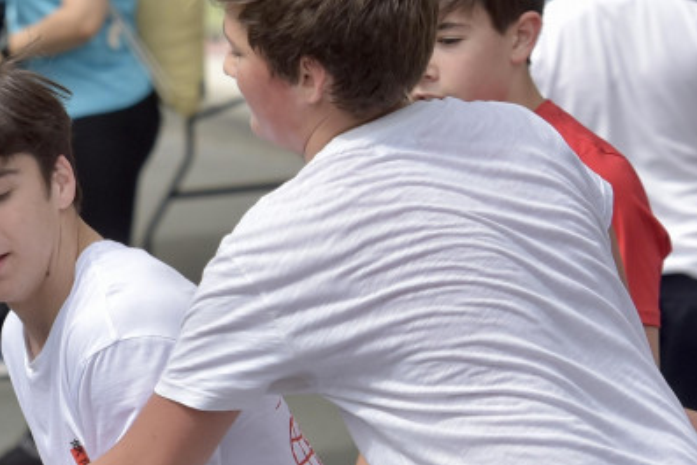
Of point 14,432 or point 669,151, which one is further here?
point 14,432

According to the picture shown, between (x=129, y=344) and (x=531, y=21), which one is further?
(x=531, y=21)

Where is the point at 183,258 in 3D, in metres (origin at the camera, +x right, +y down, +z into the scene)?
(-0.66, 0.11, 18.09)

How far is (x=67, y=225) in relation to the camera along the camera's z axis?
5706 mm

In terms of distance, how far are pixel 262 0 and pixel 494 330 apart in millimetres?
426

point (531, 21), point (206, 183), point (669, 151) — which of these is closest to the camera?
point (531, 21)

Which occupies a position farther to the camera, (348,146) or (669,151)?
(669,151)

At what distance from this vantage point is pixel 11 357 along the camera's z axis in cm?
574

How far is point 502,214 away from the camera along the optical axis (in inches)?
190

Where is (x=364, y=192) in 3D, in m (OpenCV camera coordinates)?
(0.02, -0.04, 4.78)

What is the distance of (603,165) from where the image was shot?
22.5 feet

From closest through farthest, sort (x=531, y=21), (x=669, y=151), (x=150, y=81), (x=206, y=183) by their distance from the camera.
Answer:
(x=531, y=21)
(x=669, y=151)
(x=150, y=81)
(x=206, y=183)

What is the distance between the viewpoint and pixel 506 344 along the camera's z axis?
15.6ft

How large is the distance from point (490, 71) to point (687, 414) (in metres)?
1.07

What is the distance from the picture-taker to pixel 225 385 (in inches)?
190

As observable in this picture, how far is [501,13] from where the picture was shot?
21.5ft

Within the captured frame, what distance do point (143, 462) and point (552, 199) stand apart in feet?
1.74

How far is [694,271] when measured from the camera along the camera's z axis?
9067 millimetres

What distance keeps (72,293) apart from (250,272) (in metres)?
0.74

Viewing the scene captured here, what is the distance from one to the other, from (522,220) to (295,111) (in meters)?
0.28

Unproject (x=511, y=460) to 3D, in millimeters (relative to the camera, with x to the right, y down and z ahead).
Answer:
(172, 240, 4744)

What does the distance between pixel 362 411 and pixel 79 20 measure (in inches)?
312

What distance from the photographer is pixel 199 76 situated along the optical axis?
49.3 feet
